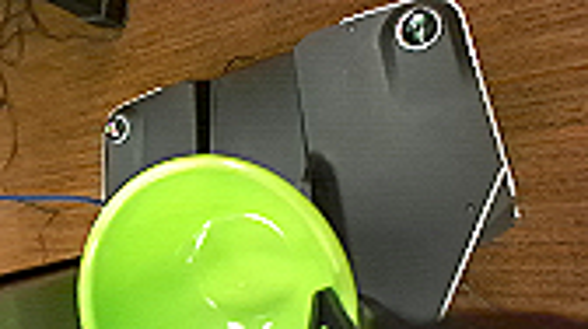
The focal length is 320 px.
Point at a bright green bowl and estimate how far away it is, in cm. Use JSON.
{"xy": [211, 250], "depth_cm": 16.6}
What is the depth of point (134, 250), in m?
0.154
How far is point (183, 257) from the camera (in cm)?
16.4
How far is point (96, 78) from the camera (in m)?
0.917
